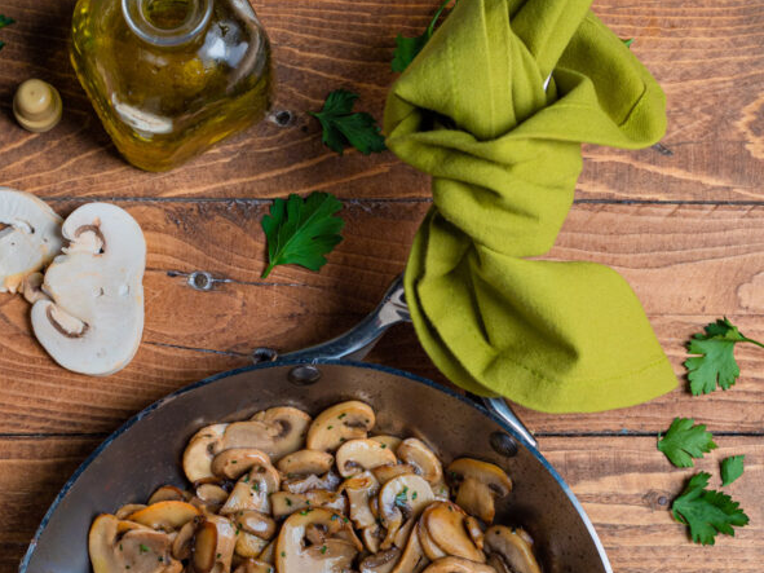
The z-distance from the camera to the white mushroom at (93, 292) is 59.9cm.
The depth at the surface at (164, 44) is 55.2cm.
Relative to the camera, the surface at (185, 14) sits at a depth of 57.4cm.
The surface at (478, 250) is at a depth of 54.4cm.
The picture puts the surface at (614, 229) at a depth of 61.5cm.
